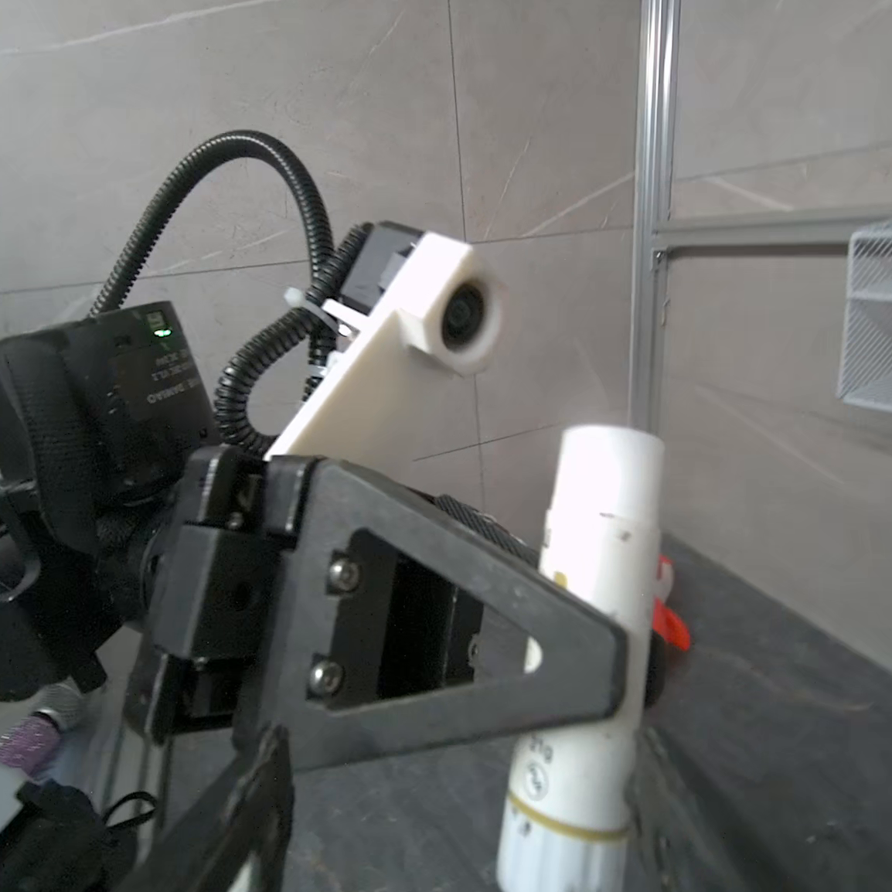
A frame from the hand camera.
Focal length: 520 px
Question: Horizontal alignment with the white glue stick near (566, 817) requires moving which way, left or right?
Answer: To reach the white glue stick near (566, 817), the hand has to go right.

